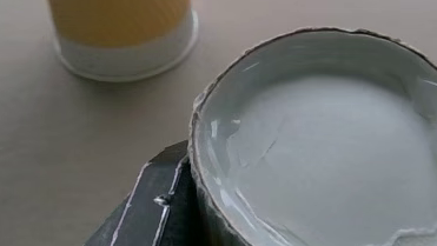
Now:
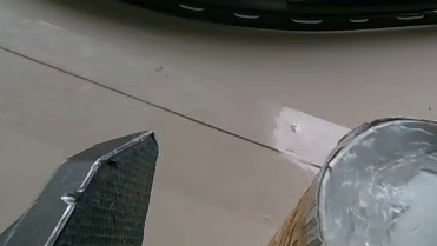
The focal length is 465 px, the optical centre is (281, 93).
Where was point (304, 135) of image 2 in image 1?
out of view
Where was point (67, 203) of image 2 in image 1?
on the gripper
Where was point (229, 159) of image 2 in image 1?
out of view
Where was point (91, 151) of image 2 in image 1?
on the gripper
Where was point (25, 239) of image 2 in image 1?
on the gripper
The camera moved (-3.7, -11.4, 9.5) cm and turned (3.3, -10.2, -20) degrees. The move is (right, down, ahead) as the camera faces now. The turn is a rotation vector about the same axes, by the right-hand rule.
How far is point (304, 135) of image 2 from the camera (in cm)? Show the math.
Match in image 1: out of view, so can't triangulate
Estimated depth ≈ 20.2 cm
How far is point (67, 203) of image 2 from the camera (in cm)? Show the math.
Match in image 1: it moves with the camera, so can't triangulate
Estimated depth ≈ 6.6 cm
